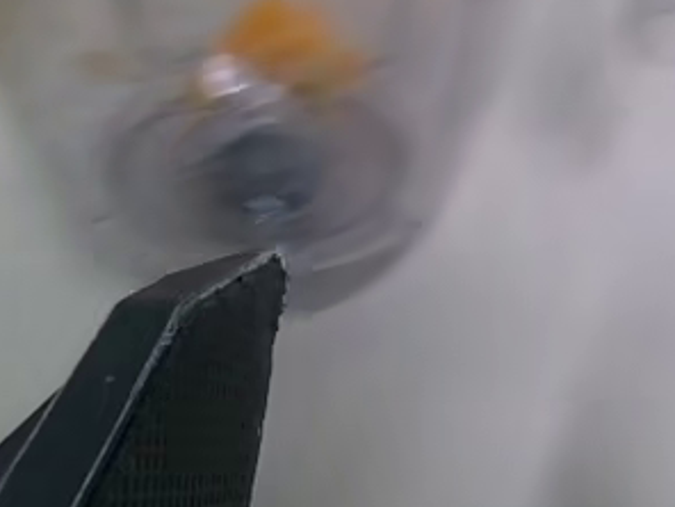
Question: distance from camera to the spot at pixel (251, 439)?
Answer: 9.0 cm

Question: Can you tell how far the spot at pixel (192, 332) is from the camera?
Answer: 7.7 cm

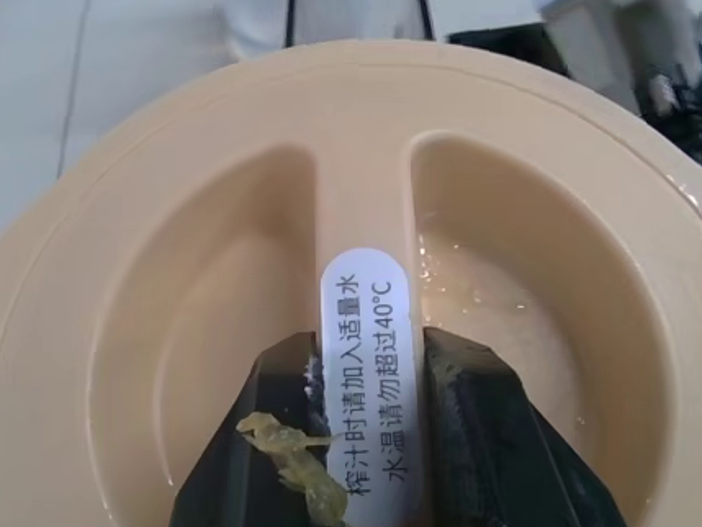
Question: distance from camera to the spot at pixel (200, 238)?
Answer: 12.1 cm

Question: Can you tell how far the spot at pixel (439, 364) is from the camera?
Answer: 8.7 cm

